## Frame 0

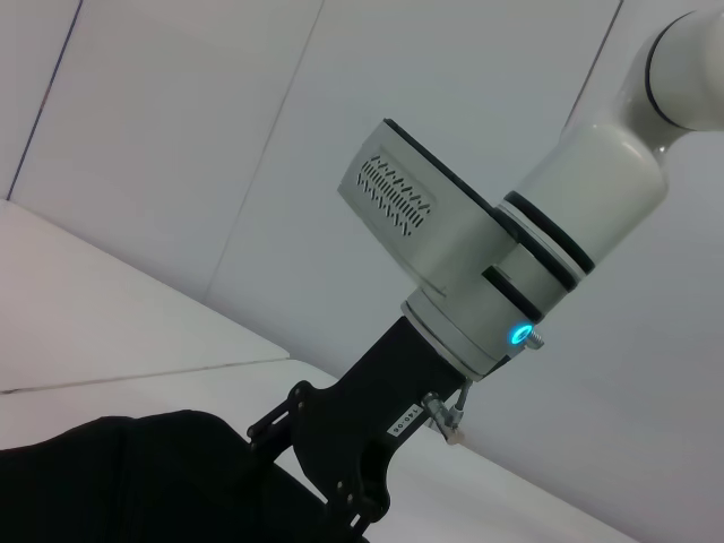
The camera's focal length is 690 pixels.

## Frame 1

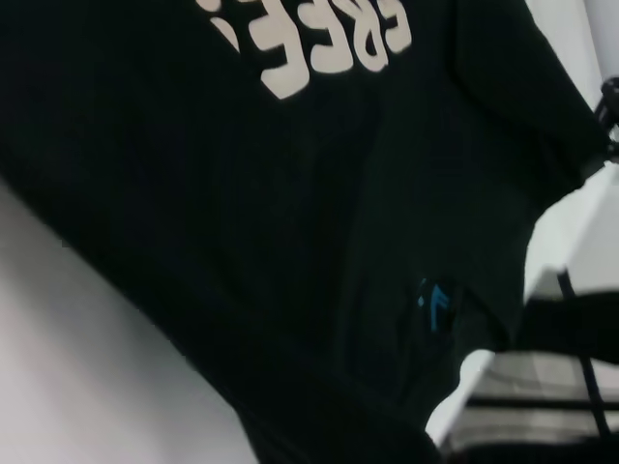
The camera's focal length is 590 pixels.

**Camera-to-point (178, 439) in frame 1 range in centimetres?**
About 18.9 centimeters

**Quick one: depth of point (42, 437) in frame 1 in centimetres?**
About 15.7 centimeters

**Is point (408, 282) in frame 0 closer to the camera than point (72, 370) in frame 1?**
No

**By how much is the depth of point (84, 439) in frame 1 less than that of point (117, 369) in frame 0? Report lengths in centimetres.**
44.8 centimeters

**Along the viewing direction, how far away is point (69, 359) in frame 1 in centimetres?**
About 16.6 centimeters

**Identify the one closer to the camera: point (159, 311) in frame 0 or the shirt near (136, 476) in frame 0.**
The shirt near (136, 476) in frame 0

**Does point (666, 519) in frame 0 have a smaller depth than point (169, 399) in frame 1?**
No

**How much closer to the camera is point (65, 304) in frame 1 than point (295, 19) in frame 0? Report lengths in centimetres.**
75.7 centimeters

